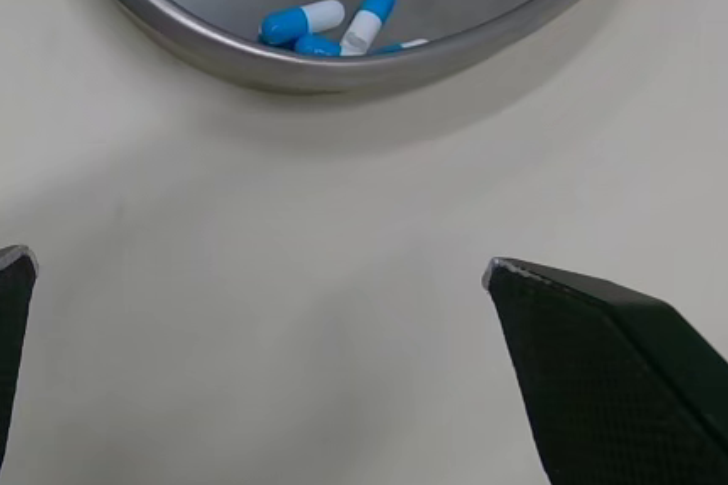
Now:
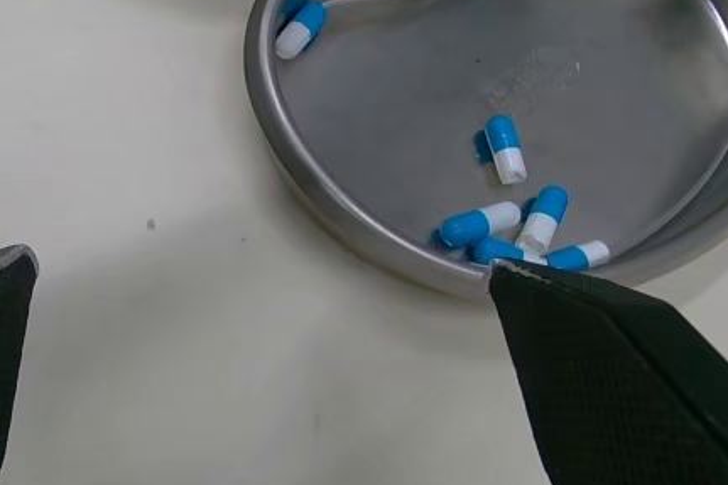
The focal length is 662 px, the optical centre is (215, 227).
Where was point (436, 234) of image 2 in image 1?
[260, 33]
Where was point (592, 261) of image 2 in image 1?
[414, 53]
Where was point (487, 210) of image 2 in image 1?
[308, 8]
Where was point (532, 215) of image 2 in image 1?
[359, 14]
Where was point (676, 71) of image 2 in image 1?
out of view
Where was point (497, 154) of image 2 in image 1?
out of view
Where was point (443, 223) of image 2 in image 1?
[263, 21]
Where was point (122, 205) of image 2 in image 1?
out of view
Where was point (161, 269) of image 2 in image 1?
out of view
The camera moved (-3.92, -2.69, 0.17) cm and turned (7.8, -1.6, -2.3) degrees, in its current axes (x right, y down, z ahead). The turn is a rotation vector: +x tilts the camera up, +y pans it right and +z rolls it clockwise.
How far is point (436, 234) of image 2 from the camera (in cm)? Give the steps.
Match in image 1: (260, 33)
Lens distortion: small
Without the rotation = (260, 33) rotated by (-7.8, 1.6, 2.3) degrees = (283, 130)
Disparity in x = 283 − 436 = -153 px
Pixels from centre = 283 − 215 = 68 px
Depth = (focal length × move right − pixels from centre × move ahead) / disparity = (662 × (-3.92) − 68 × 0.17) / (-153) = (-2595.04 − 11.56) / (-153) = -2606.6 / (-153) = 17.0 cm
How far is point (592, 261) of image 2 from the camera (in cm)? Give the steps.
Match in image 1: (414, 53)
Lens distortion: small
Without the rotation = (414, 53) rotated by (-7.8, 1.6, 2.3) degrees = (434, 154)
Disparity in x = 434 − 592 = -158 px
Pixels from centre = 434 − 215 = 219 px
Depth = (focal length × move right − pixels from centre × move ahead) / disparity = (662 × (-3.92) − 219 × 0.17) / (-158) = (-2595.04 − 37.23) / (-158) = -2632.27 / (-158) = 16.7 cm
